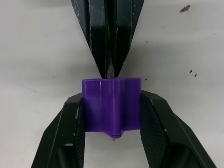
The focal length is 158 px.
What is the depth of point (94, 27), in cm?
7.4
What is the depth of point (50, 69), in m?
0.102
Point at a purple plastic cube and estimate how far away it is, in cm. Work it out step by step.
Position in the image: (111, 103)
Opposite edges: (111, 78), (113, 138)
Apparent span = √((113 − 111)² + (138 − 78)²) = 60 px
Physical span ≈ 3.0 cm
Depth = focal length × physical span ÷ apparent span = 158 × 3.0 ÷ 60 = 7.9 cm
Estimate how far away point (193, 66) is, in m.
0.102
